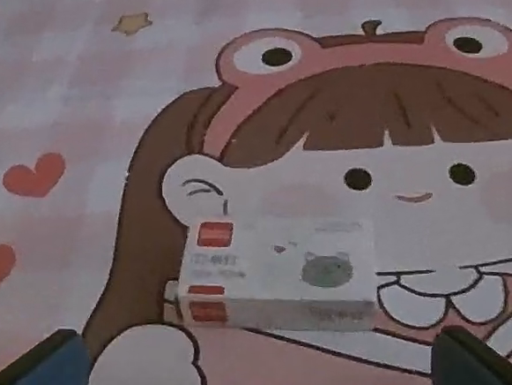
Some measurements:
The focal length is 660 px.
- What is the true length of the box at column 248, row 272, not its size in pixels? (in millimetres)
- close to 54 mm
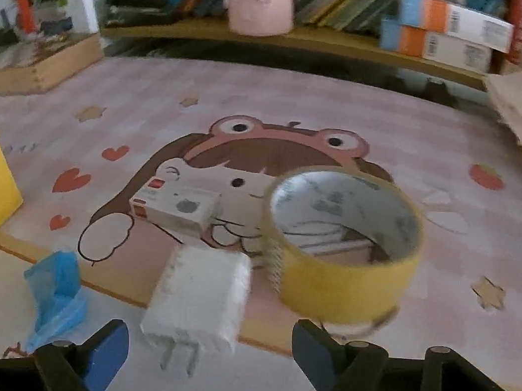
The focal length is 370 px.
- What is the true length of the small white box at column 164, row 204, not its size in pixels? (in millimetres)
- close to 56 mm
